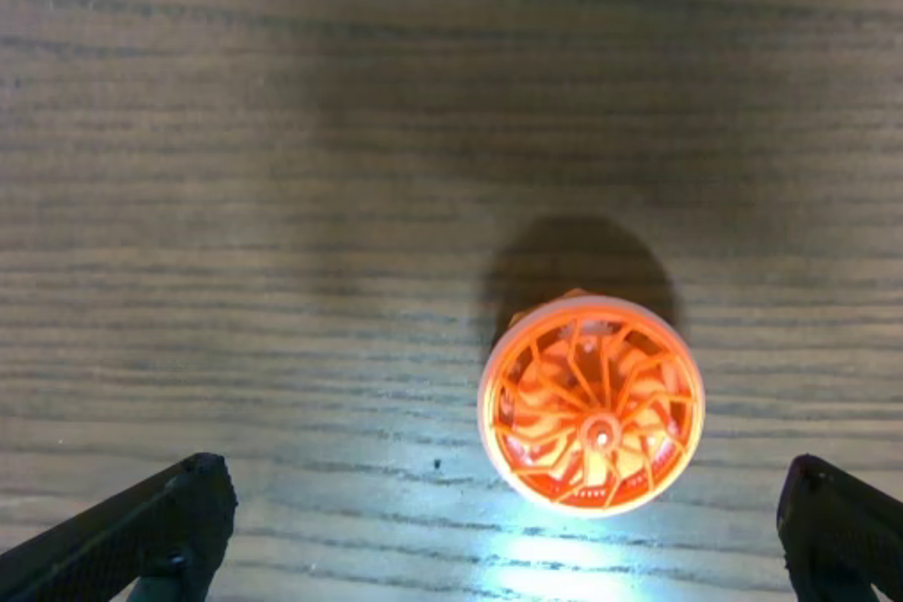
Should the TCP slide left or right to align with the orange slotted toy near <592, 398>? right
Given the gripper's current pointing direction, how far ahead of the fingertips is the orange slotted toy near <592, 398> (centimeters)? 3.1
